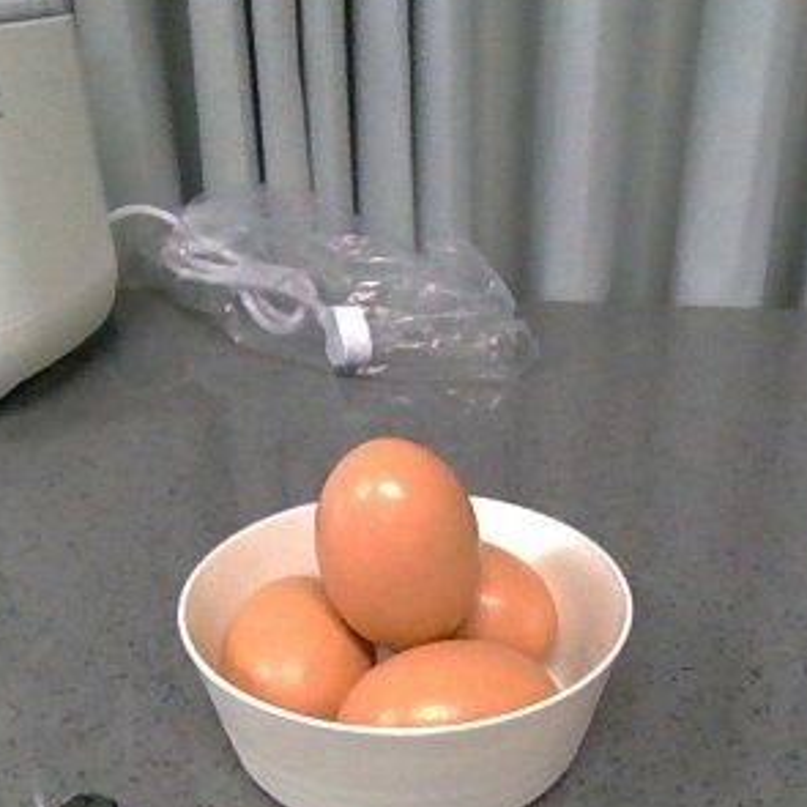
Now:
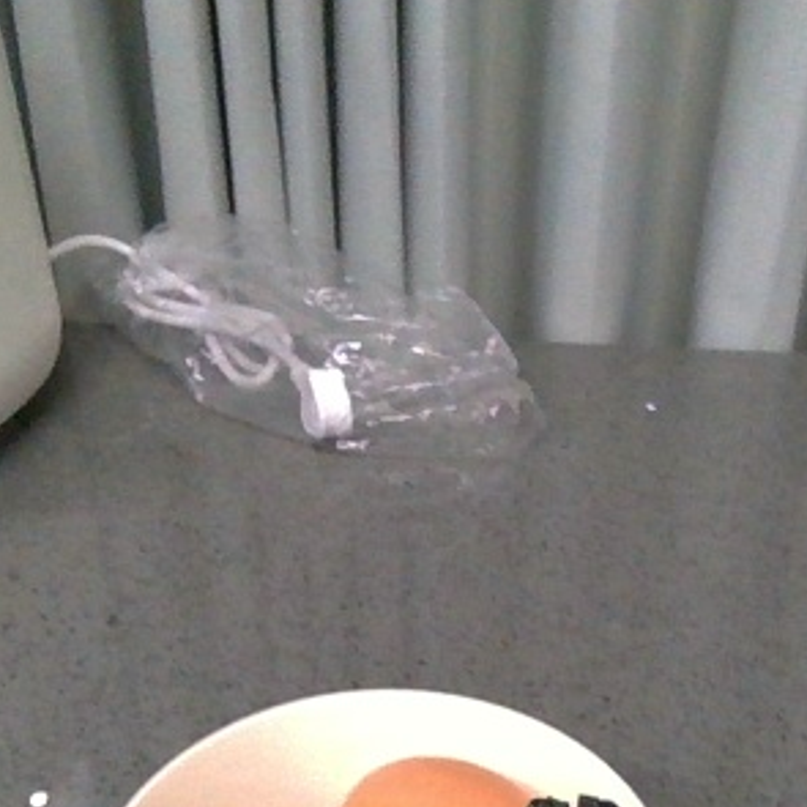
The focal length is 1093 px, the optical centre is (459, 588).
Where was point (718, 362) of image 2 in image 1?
[694, 314]
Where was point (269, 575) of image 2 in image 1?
[303, 462]
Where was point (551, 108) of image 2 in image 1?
[543, 91]
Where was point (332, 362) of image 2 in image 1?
[353, 299]
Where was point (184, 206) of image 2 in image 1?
[221, 178]
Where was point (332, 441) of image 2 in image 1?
[353, 368]
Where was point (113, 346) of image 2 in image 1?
[156, 306]
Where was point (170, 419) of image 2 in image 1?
[212, 357]
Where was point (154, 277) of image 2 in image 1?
[194, 242]
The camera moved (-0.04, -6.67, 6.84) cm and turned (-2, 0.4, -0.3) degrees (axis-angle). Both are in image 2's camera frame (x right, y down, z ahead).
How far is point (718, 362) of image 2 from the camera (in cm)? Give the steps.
Same point in image 1: (694, 314)
Lens distortion: small
Without the rotation = (694, 314) rotated by (2, -0.4, 0.3) degrees = (690, 275)
Shift in y = 275 - 362 = -87 px
Pixels from centre = 275 - 588 = -313 px
Depth = (focal length · move down - pixels from centre · move ahead) / shift = (1093 · (-6.67) - (-313) · 6.84) / (-87) = (-7290.31 - (-2140.92)) / (-87) = -5149.39 / (-87) = 59.2 cm
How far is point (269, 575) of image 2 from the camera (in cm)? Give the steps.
Same point in image 1: (303, 462)
Lens distortion: small
Without the rotation = (303, 462) rotated by (2, -0.4, 0.3) degrees = (295, 422)
Shift in y = 422 - 575 = -153 px
Pixels from centre = 422 - 588 = -166 px
Depth = (focal length · move down - pixels from centre · move ahead) / shift = (1093 · (-6.67) - (-166) · 6.84) / (-153) = (-7290.31 - (-1135.44)) / (-153) = -6154.87 / (-153) = 40.2 cm
